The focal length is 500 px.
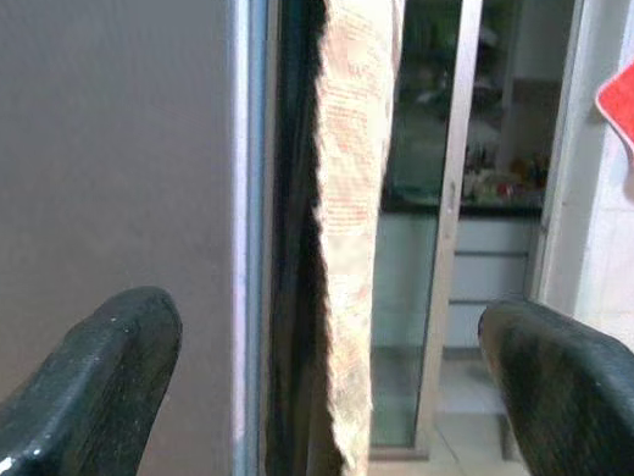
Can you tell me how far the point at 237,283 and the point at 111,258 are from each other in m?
0.037

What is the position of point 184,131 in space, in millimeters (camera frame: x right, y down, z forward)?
(-37, -29, 135)

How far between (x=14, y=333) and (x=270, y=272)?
0.259ft

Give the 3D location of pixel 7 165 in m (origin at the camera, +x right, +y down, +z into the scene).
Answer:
(-0.084, -0.020, 0.131)

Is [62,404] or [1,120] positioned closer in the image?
[62,404]

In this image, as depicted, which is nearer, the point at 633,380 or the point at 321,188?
the point at 633,380

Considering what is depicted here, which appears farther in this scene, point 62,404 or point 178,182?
point 178,182

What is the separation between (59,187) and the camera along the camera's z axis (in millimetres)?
134

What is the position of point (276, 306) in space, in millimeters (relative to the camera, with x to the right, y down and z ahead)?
(-13, 22, 154)

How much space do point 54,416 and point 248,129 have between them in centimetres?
9.6

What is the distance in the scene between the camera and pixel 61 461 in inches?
2.20

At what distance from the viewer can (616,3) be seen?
3.673 feet

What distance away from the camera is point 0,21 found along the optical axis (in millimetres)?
122

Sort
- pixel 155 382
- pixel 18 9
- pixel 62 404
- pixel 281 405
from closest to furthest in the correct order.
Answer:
pixel 62 404 → pixel 155 382 → pixel 18 9 → pixel 281 405

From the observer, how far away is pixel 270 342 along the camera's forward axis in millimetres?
156

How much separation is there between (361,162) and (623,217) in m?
1.272

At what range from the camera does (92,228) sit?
13.8 cm

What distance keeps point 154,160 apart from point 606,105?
1.235 metres

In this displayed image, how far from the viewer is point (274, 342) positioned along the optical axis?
0.156 m

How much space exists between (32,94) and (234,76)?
0.176 ft

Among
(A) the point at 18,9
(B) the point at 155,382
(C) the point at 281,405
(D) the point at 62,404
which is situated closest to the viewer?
(D) the point at 62,404

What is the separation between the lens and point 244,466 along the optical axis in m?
0.165

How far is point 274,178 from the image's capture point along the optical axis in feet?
0.466
